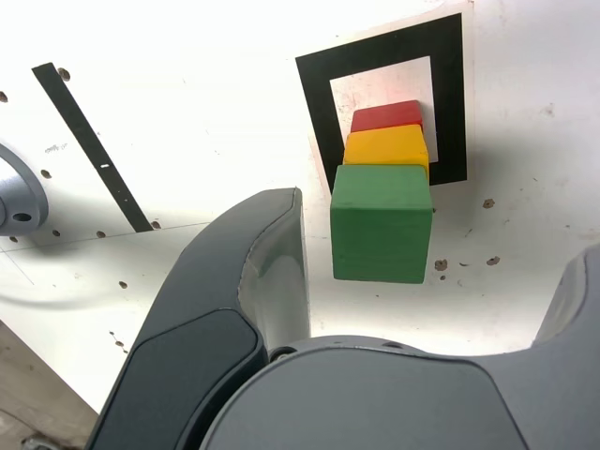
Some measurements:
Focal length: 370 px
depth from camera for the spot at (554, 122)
8.9 inches
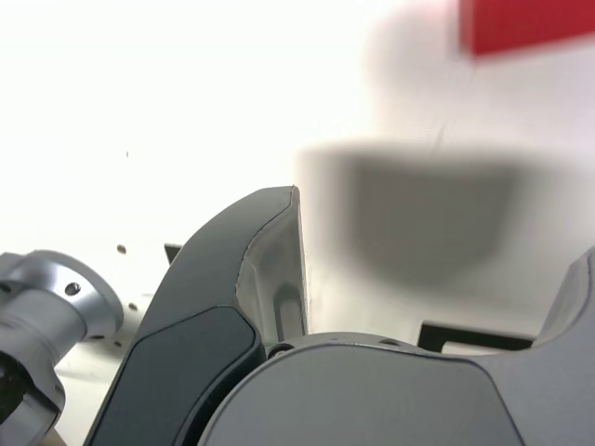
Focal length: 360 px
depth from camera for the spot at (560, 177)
7.1 inches
